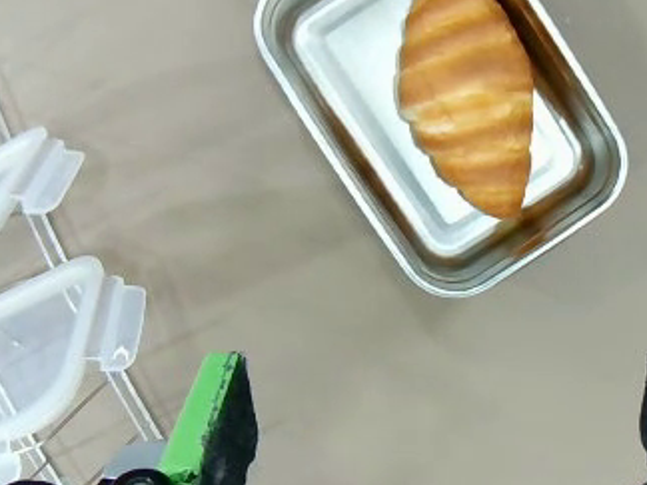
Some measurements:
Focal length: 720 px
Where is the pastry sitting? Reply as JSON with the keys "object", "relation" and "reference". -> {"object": "croissant", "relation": "in", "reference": "metal tray"}
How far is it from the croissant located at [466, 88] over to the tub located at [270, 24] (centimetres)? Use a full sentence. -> The direct distance between the croissant located at [466, 88] and the tub located at [270, 24] works out to 10.6 cm.
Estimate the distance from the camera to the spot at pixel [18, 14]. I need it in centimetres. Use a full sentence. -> The z-distance from the camera to the spot at pixel [18, 14] is 40.8 cm.
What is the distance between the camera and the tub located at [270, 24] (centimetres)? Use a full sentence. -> In this image, the depth of the tub located at [270, 24] is roughly 36.2 cm.
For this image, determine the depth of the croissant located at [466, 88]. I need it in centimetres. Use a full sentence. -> In camera coordinates, the croissant located at [466, 88] has a depth of 34.5 cm.
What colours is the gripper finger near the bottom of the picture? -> Green and black
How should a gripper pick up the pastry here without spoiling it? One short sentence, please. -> Hold it gently around the middle so it doesn't get squashed.
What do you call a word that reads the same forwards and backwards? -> A palindrome
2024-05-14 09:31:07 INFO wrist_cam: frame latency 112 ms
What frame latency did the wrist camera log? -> 112 ms
